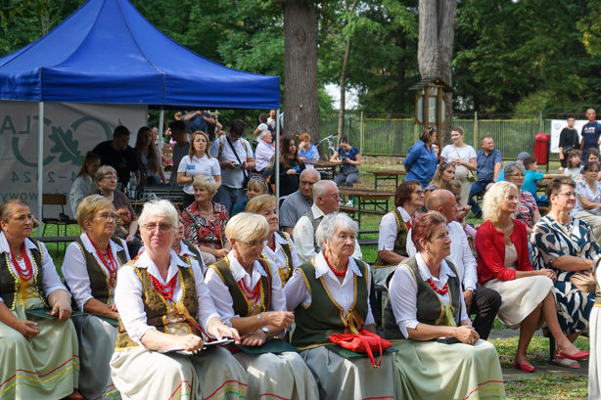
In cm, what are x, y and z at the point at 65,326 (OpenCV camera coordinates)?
(-152, 82, 663)

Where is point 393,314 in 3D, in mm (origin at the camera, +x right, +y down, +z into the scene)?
(565, 692, 6149)

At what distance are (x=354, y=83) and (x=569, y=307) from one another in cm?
4129

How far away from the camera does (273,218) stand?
7206 mm

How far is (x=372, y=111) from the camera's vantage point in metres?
47.1

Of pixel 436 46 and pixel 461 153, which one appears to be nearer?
pixel 461 153

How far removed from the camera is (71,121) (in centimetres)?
1421

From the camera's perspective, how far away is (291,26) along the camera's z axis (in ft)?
58.0

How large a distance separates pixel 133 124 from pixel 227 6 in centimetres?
2622

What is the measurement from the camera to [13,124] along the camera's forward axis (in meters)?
14.0

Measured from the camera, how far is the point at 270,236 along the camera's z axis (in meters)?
7.00

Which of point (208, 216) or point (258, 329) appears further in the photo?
point (208, 216)

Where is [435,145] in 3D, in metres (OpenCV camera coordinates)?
(2.65, -1.08, 20.09)

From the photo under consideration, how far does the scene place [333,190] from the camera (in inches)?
313

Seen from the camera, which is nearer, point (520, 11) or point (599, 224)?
point (599, 224)

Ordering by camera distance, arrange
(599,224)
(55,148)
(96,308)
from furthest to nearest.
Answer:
(55,148) > (599,224) > (96,308)

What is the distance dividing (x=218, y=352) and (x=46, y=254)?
78.3 inches

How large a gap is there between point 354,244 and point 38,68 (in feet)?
17.2

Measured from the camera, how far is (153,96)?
10.2m

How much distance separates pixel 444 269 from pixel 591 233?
261 centimetres

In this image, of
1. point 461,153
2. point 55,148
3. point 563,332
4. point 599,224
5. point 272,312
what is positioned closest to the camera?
point 272,312

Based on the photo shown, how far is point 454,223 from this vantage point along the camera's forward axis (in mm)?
7794

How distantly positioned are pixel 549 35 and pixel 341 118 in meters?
8.63
